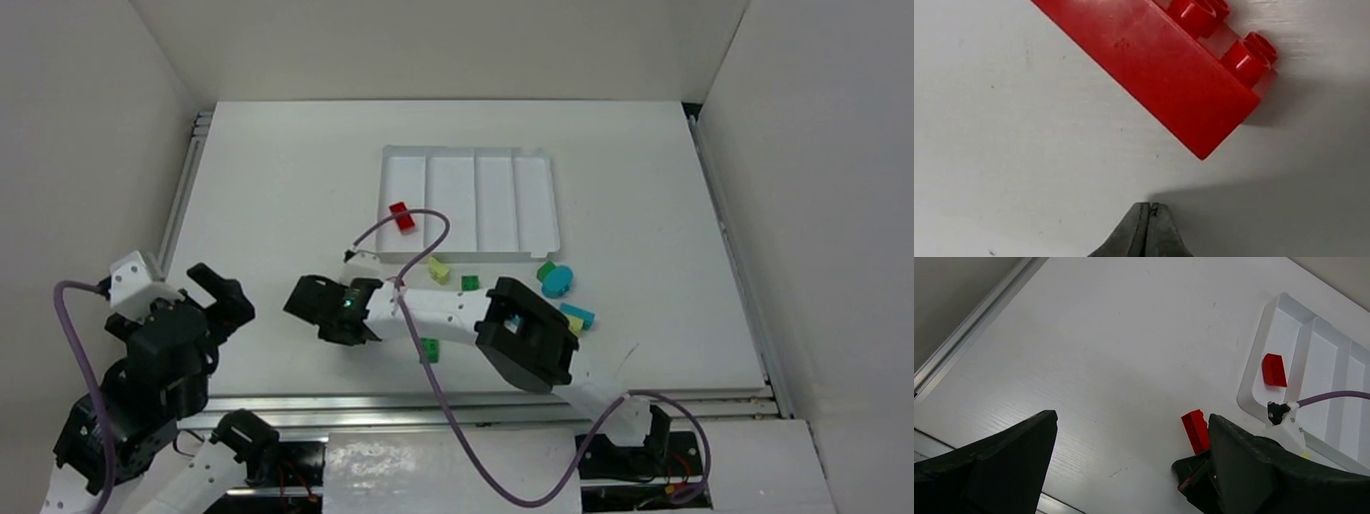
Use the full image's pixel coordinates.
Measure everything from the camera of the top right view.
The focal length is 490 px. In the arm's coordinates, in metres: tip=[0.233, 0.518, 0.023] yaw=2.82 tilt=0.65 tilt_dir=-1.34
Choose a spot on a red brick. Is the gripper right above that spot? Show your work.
Red brick: at (1133, 35)
Spot straight below the gripper: (1152, 213)
Offset right in the picture ≈ 0.009 m (measured in the arm's xy plane; from this camera angle, the point appears left of the landing spot)
Offset up in the picture ≈ 0.057 m
Picture right, in the arm's axes = (cos(yaw), sin(yaw)) = (cos(2.82), sin(2.82)) = (-0.949, 0.316)
Picture up, in the arm's axes = (-sin(yaw), cos(yaw)) = (-0.316, -0.949)
Move = offset right × picture right + offset up × picture up = 0.009 × (-0.949, 0.316) + 0.057 × (-0.316, -0.949) = (-0.027, -0.051) m
New position = tip + move = (0.233, 0.518) + (-0.027, -0.051) = (0.206, 0.467) m
Length of the move = √((-0.027)² + (-0.051)²) = 0.058 m
Lined up (within 0.02 m)? 0.058 ≥ 0.02, so no
